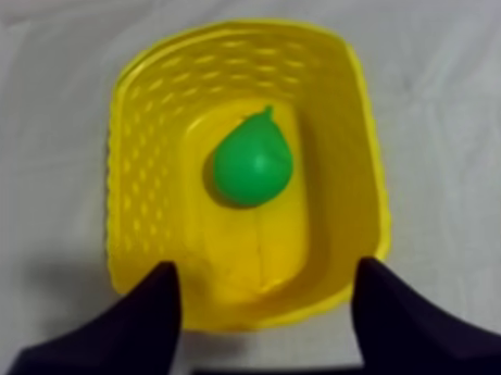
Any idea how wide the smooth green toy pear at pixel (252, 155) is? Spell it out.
seven centimetres
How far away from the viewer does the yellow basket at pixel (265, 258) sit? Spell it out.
thirty-eight centimetres
